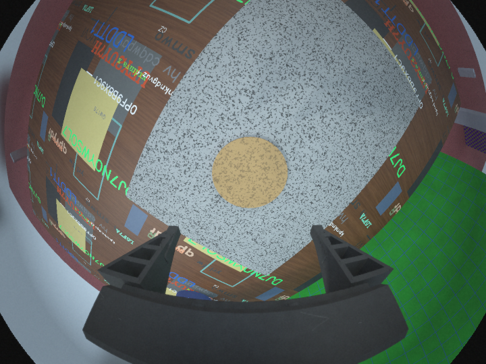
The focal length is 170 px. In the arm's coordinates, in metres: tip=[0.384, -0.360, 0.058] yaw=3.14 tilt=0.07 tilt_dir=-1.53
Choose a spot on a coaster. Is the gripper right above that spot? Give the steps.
Coaster: at (250, 172)
Going straight down, the gripper lands at: (245, 174)
Gap right in the image ≈ 0.006 m
Gap up in the image ≈ 0.003 m
Image right, in the arm's axes = (cos(yaw), sin(yaw)) = (cos(3.14), sin(3.14)) = (-1.000, 0.002)
Image up, in the arm's axes = (-sin(yaw), cos(yaw)) = (-0.002, -1.000)
Move = gap right × image right + gap up × image up = 0.006 × (-1.000, 0.002) + 0.003 × (-0.002, -1.000) = (-0.006, -0.003) m
Target = tip + move = (0.384, -0.360) + (-0.006, -0.003) = (0.378, -0.363) m
Distance to move = √((-0.006)² + (-0.003)²) = 0.007 m
Lined up (within 0.02 m)? 0.007 < 0.02, so yes
